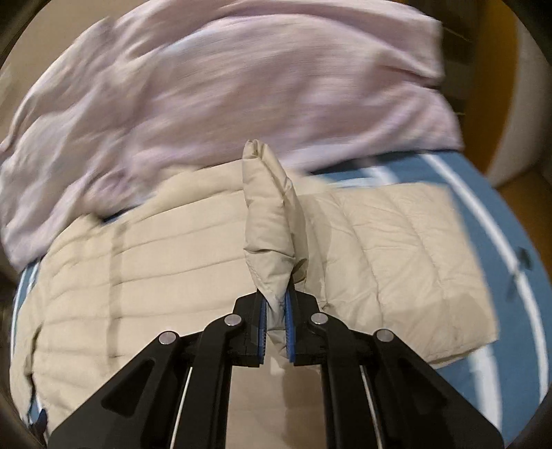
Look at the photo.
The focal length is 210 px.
From the camera, how far is pixel x=213, y=271, in inches?
Answer: Approx. 6.9 inches
From the camera, how far is pixel x=307, y=303, in inches?
Answer: Approx. 3.4 inches
From the camera, how far is pixel x=271, y=81, in inches?
Answer: Approx. 8.6 inches
From the camera, how far is pixel x=403, y=211, in inches?
Answer: Approx. 6.9 inches
From the camera, how far is pixel x=235, y=92, in inches?
Answer: Approx. 8.9 inches
From the camera, how far is pixel x=366, y=310, in inches?
Answer: Approx. 4.6 inches
